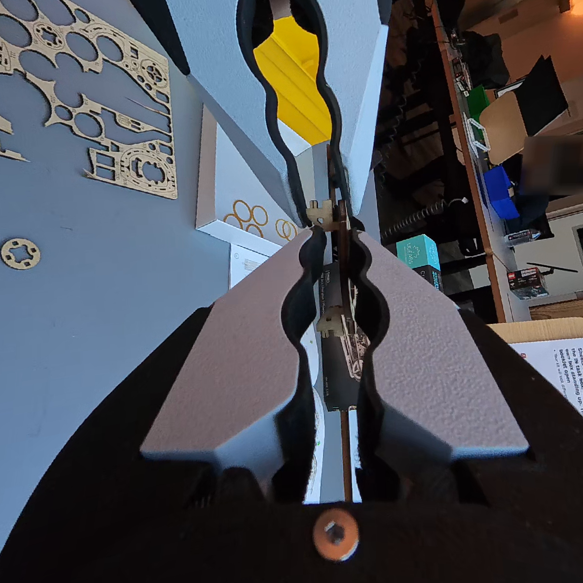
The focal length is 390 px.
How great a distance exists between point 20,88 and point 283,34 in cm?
43.7

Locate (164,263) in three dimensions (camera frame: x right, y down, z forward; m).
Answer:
(-0.113, -0.029, 0.380)

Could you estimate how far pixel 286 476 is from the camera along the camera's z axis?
1.397 ft

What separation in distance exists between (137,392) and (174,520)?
0.095 ft

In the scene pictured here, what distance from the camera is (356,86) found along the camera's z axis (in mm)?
123

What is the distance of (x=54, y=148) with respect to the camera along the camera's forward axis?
326 millimetres

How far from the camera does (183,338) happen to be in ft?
0.297

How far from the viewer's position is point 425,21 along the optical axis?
2127mm

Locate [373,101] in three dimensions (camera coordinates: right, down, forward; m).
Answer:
(0.029, -0.066, 0.128)

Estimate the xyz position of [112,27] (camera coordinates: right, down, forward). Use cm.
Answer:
(-16.8, -25.6, 38.3)

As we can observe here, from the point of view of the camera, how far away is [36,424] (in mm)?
287

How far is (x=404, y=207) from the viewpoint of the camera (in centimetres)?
285.7

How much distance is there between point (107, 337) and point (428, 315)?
0.979 feet

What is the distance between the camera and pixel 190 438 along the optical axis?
0.071 meters

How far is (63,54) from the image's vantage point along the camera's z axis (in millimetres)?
345

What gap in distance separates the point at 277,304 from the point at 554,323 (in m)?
0.487

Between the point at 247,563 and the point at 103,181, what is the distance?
1.177ft
